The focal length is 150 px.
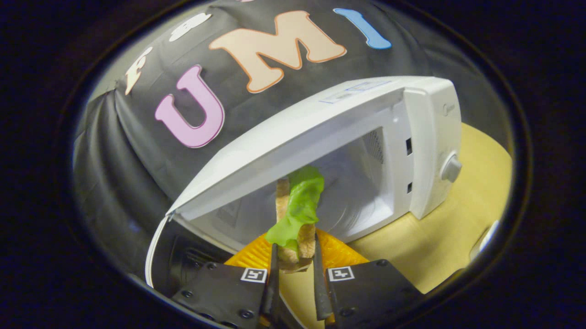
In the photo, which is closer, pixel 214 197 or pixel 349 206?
pixel 214 197

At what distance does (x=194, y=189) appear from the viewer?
161 millimetres

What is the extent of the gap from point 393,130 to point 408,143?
0.04 m

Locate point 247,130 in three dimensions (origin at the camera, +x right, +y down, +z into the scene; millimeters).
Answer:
(-150, -138, 448)

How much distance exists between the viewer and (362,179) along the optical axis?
290 millimetres

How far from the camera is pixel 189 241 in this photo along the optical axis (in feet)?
1.83

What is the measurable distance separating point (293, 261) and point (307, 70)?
19.58 inches

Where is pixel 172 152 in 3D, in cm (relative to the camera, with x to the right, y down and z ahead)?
(-46.1, -6.4, 41.0)

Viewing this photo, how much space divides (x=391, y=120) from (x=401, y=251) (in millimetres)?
249

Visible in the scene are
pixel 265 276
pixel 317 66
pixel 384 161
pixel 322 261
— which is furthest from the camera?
pixel 317 66

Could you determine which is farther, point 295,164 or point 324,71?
point 324,71

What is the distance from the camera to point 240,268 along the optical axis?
0.06m

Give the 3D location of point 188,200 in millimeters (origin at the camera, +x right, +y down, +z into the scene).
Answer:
(-124, 44, 135)

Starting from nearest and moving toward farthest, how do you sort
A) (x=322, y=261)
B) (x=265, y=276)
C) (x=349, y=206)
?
(x=265, y=276) → (x=322, y=261) → (x=349, y=206)

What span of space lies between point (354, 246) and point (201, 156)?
1.833 ft

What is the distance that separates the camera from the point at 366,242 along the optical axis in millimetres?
221

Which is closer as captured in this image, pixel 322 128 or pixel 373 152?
pixel 322 128

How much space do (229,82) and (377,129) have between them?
445 millimetres

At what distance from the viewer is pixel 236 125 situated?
0.43 m

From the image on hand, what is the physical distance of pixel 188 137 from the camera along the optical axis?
41.5 cm

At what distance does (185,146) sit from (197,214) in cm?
42.0

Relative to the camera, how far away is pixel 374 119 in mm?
110

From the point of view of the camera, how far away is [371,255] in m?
0.19
